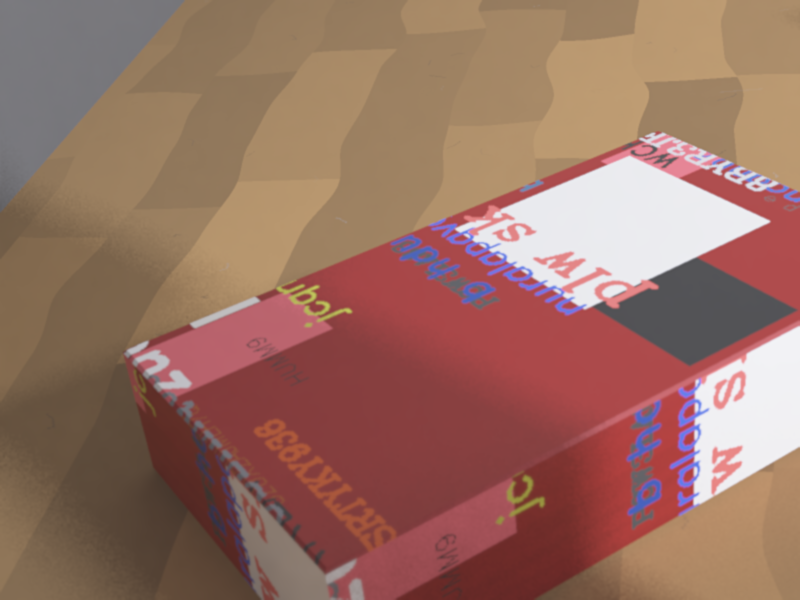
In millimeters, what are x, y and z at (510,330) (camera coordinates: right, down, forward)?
(24, 7, 289)

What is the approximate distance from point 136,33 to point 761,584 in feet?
1.29

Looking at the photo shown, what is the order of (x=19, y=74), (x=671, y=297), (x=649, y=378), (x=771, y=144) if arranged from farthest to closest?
(x=19, y=74) > (x=771, y=144) > (x=671, y=297) > (x=649, y=378)

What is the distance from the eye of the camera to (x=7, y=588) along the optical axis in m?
0.29

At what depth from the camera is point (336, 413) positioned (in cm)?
27.0

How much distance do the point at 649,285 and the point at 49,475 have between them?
0.496 feet

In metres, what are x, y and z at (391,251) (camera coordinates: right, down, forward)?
(-0.002, -0.012, 0.325)

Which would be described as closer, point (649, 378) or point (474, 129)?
point (649, 378)

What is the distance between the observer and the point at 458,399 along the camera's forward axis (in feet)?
0.89

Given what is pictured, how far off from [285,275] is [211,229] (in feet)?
0.14

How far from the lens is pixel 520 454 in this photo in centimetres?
25.3

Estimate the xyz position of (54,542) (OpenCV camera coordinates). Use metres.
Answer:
(-0.079, 0.055, 0.300)

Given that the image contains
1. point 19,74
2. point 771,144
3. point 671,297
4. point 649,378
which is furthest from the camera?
point 19,74

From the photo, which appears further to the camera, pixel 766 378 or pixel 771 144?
pixel 771 144

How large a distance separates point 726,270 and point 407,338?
7.5 centimetres

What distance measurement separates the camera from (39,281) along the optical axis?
1.327 feet

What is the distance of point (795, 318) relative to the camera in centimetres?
28.2

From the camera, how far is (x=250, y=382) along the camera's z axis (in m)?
0.28

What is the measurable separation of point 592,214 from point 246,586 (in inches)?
4.95

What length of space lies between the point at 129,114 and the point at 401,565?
1.027ft

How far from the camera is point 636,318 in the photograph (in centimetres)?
28.8

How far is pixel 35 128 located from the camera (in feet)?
1.55

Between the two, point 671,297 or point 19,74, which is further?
point 19,74
